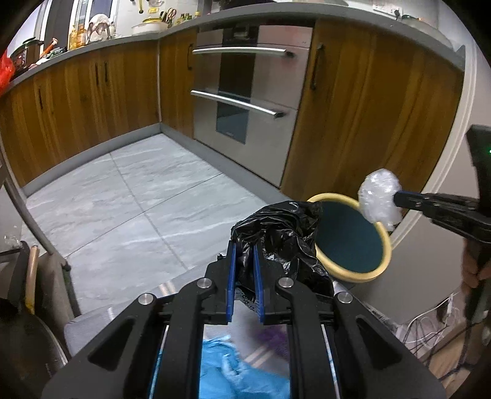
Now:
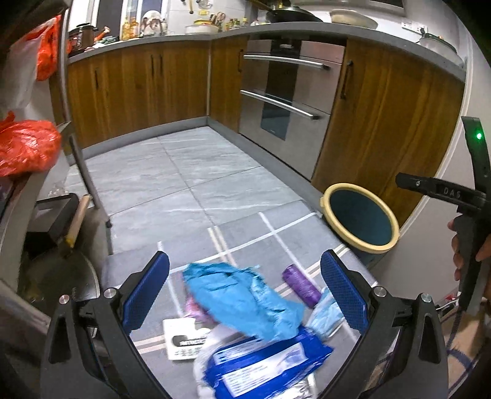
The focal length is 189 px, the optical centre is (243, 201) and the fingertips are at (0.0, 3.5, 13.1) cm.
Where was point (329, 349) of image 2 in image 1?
out of view
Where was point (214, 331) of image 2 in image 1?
out of view
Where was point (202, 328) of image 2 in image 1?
out of view
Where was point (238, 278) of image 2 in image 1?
[207, 365]
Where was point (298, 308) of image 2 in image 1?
[284, 386]
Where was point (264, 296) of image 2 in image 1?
[241, 380]
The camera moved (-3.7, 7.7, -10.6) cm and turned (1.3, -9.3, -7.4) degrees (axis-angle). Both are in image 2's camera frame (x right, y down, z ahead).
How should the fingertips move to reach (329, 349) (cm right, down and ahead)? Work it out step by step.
Match in image 1: out of view, so can't triangulate
Estimated depth ≈ 18.0 cm
Right of the camera ≈ 12.0 cm
Down from the camera ≈ 20.6 cm
From the fingertips = (right, down, depth) - fingertips = (12.0, 20.6, 18.0) - (0.0, 3.5, 13.1) = (12.0, 17.1, 4.9) cm
Between the fingers? no
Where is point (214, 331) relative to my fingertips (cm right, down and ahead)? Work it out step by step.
Match in image 1: out of view, so can't triangulate
Estimated depth ≈ 22.2 cm
Right of the camera ≈ -4.1 cm
Down from the camera ≈ 18.8 cm
From the fingertips = (right, down, depth) - fingertips = (-4.1, 18.8, 22.2) - (0.0, 3.5, 13.1) = (-4.1, 15.3, 9.1) cm
Between the fingers? no
